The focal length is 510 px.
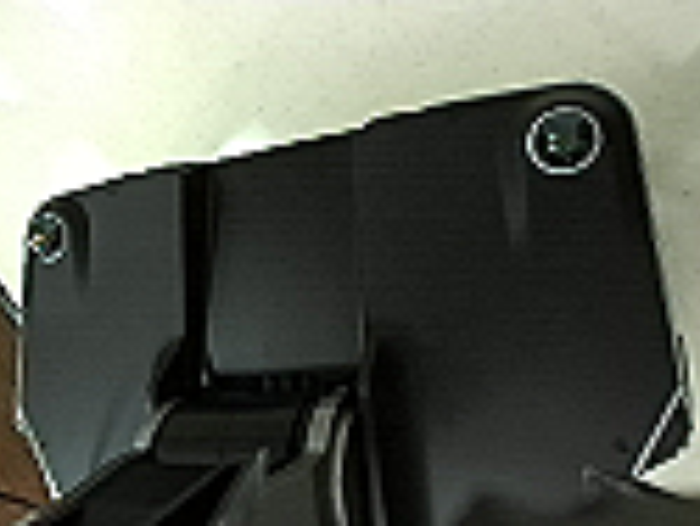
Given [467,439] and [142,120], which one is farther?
[142,120]

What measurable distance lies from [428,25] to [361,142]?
1.250 feet

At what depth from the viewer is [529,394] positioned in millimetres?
392

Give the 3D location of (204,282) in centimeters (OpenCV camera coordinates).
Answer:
(-15.1, 2.0, 52.3)

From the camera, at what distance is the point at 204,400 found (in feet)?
1.47

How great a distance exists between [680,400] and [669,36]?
499mm

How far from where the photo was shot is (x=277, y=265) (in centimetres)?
50.1

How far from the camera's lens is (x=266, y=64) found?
80.7 cm

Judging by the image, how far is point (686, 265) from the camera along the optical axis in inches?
24.99

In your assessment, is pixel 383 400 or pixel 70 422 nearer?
pixel 383 400

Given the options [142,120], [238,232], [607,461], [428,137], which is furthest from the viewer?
[142,120]

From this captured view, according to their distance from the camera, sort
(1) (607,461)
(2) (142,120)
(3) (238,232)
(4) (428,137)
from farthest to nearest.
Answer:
(2) (142,120)
(3) (238,232)
(4) (428,137)
(1) (607,461)

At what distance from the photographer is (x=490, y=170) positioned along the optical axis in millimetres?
415

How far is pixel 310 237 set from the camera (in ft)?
1.61

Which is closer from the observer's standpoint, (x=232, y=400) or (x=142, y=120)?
(x=232, y=400)

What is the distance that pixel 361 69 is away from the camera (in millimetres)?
762

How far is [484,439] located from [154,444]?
0.26 m

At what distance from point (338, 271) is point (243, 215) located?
0.13 m

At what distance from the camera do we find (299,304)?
1.589 ft

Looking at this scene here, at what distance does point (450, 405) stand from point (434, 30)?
560mm

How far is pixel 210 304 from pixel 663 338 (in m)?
0.40

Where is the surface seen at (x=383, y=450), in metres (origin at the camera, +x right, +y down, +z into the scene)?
(0.027, 0.150, 0.405)

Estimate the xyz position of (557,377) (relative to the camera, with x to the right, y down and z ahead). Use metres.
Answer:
(0.159, 0.088, 0.389)
